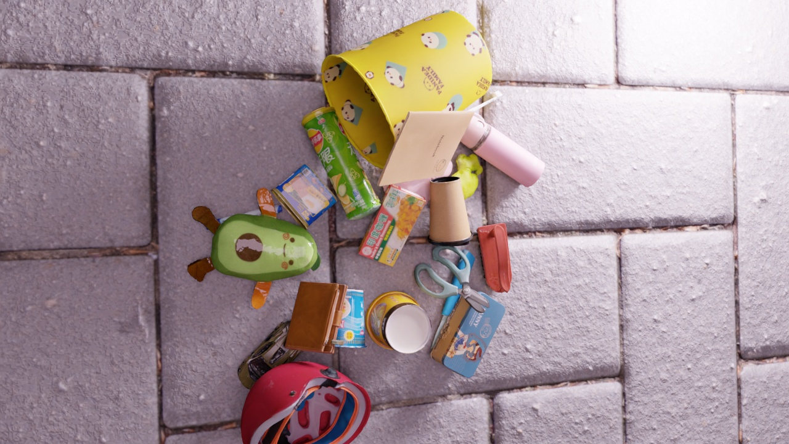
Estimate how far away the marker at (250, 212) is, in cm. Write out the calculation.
Edges: (217, 219), (282, 208)
Real span parallel to the image plane ≈ 12.7 cm
Span in the image = √((282 - 217)² + (219 - 208)²) = 66 px
Focal length ≈ 570 px
Depth = focal length × real span / span in the image = 570 × 12.7 / 66 = 109.7 cm
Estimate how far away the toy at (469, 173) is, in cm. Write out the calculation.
Edges: (474, 153), (464, 198)
Real span parallel to the image plane ≈ 9.7 cm
Span in the image = √((474 - 464)² + (198 - 153)²) = 46 px
Depth = focal length × real span / span in the image = 570 × 9.7 / 46 = 120.2 cm
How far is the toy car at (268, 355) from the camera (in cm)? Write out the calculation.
Edges: (290, 321), (237, 374)
Real span parallel to the image plane ≈ 14.3 cm
Span in the image = √((290 - 237)² + (374 - 321)²) = 75 px
Depth = focal length × real span / span in the image = 570 × 14.3 / 75 = 108.7 cm
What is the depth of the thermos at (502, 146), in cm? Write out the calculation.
Edges: (467, 127), (538, 179)
Real span parallel to the image plane ≈ 18.7 cm
Span in the image = √((538 - 467)² + (179 - 127)²) = 88 px
Depth = focal length × real span / span in the image = 570 × 18.7 / 88 = 121.1 cm
